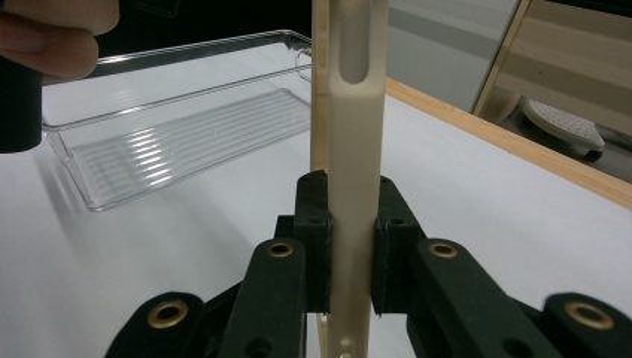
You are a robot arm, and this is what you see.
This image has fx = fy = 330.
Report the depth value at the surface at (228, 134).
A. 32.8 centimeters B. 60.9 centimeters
A
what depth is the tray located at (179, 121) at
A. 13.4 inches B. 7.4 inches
A
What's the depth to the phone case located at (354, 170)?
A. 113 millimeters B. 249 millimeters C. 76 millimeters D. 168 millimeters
C
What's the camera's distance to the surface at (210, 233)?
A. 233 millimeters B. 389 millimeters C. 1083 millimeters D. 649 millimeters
A
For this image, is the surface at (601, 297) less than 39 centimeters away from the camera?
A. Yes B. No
A
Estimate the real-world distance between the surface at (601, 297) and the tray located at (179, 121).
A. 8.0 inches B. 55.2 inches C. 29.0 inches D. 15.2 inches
D
